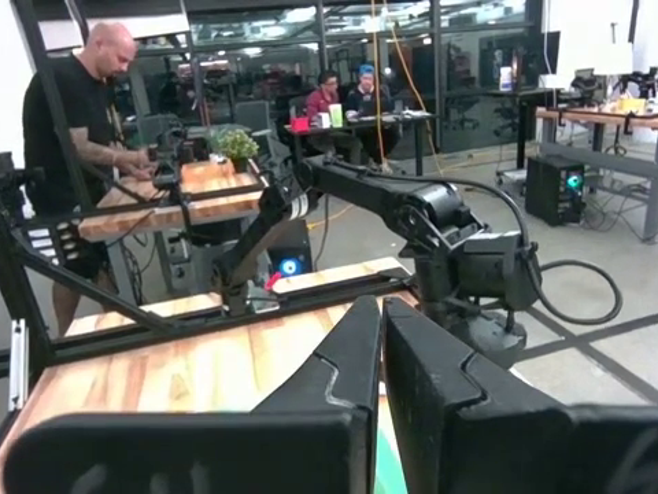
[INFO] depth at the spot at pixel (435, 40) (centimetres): 468
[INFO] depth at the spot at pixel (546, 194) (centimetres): 351
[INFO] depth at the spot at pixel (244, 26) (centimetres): 452
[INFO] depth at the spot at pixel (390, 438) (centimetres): 59
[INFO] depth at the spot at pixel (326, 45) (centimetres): 464
